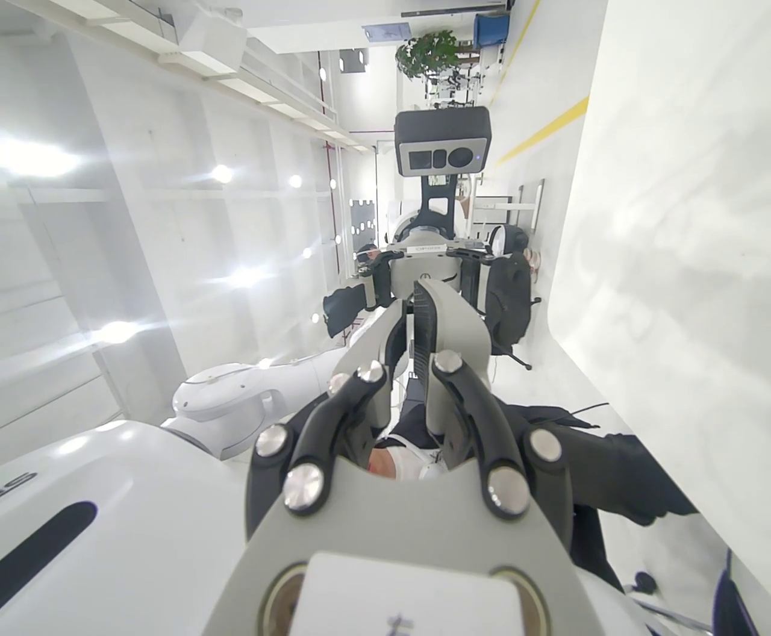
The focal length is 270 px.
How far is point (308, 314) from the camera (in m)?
5.918
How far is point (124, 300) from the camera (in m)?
3.303
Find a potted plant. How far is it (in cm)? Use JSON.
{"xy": [429, 53], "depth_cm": 444.3}
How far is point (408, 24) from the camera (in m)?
4.079
